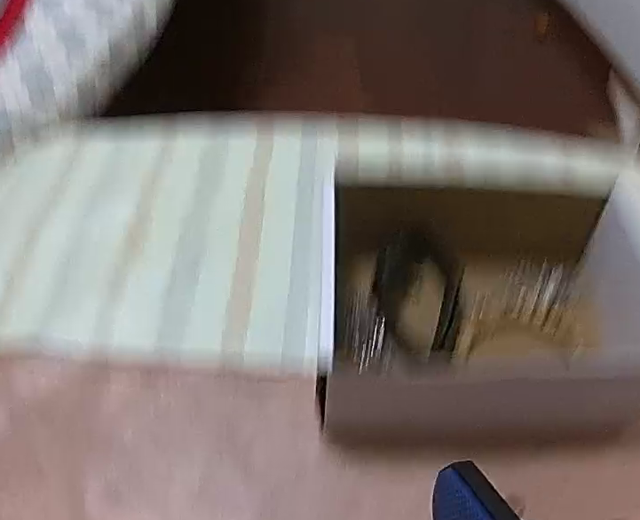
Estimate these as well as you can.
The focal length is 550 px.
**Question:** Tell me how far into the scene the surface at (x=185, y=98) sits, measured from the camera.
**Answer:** It's about 1242 millimeters away.

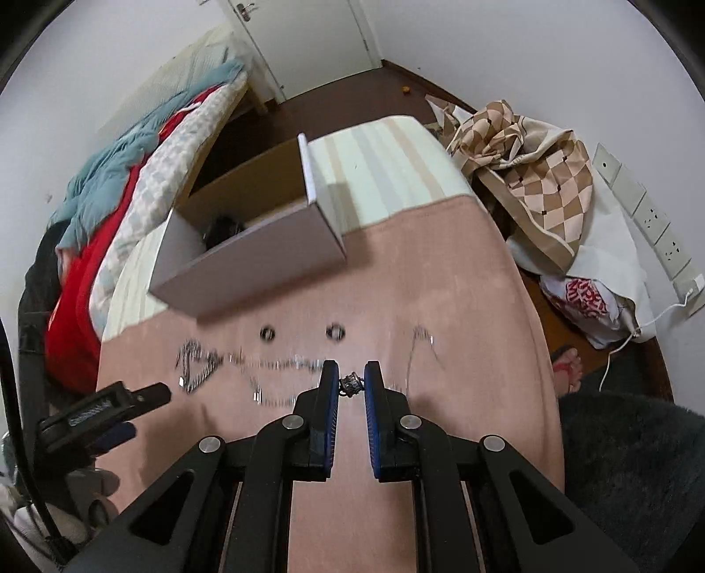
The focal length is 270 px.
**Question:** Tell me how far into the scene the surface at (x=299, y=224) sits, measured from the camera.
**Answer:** It's about 182 millimeters away.

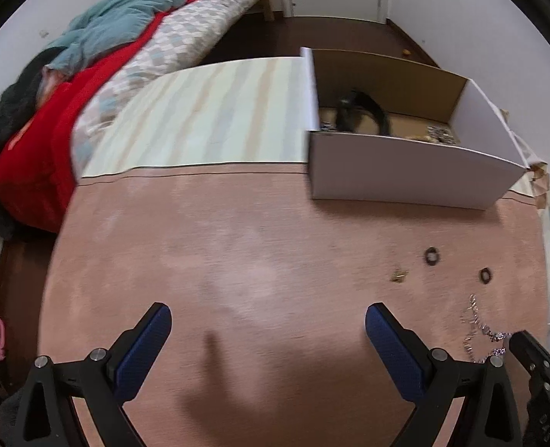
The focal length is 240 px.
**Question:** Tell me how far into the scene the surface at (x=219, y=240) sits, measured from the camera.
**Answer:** It's about 171 millimeters away.

